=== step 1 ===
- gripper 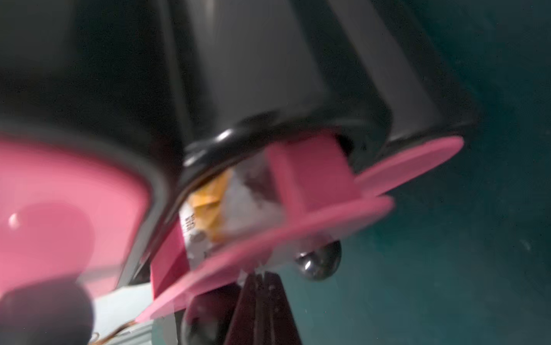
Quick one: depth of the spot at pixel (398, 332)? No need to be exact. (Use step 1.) About 15 centimeters
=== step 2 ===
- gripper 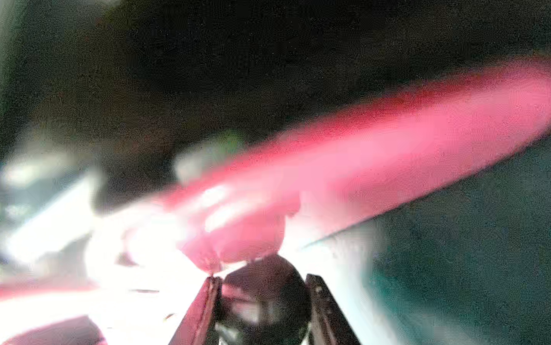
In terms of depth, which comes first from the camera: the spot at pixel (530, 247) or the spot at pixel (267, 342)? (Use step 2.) The spot at pixel (530, 247)
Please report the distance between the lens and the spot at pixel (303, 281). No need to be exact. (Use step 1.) About 21 centimeters
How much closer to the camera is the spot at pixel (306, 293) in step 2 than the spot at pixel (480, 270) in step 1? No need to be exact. 3 centimeters
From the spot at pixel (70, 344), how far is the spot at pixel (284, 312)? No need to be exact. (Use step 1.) About 7 centimeters
